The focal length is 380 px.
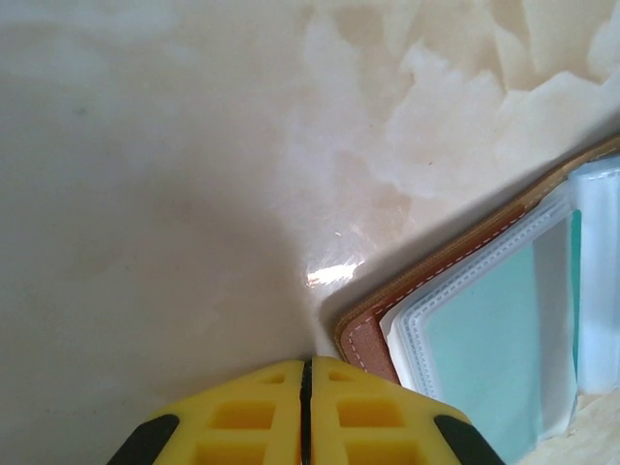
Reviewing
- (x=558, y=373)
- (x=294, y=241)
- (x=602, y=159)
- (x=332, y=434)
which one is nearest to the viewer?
(x=332, y=434)

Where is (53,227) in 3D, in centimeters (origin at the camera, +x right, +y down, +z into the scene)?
(-4.0, -0.1, 6.1)

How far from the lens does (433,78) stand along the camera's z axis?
7.9 centimetres

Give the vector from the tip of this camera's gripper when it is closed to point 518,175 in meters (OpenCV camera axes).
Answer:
(0.055, -0.050, 0.005)

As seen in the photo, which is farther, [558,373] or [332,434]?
[558,373]

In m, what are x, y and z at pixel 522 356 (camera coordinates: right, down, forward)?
(0.064, 0.035, 0.109)

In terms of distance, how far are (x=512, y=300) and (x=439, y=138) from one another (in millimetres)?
47

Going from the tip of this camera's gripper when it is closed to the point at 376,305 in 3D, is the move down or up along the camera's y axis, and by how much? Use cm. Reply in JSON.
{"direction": "up", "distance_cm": 1.8}

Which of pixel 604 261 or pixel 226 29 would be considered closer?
pixel 226 29

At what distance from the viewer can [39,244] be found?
6.1cm

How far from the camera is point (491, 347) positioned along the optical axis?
0.101 meters

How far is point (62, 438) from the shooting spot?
73 millimetres

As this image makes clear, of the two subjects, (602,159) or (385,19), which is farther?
(602,159)

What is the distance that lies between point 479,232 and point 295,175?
0.167 ft

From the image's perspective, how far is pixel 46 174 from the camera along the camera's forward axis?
5.8cm

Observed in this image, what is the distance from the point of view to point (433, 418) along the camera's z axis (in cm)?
6.3

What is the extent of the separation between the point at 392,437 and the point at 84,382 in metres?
0.057

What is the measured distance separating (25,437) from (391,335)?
7.6 centimetres

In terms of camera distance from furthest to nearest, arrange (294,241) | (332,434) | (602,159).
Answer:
1. (602,159)
2. (294,241)
3. (332,434)

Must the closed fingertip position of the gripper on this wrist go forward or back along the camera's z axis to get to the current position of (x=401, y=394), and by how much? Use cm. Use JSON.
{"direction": "back", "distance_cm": 2.3}

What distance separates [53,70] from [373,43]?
0.053 metres

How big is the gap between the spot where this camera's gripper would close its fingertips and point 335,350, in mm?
9

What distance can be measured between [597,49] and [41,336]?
13.9cm

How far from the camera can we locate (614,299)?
0.389ft

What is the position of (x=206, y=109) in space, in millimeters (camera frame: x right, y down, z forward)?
(-16, -21, 64)

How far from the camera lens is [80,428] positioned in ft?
0.243

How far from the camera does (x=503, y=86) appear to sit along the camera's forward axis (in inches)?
3.42
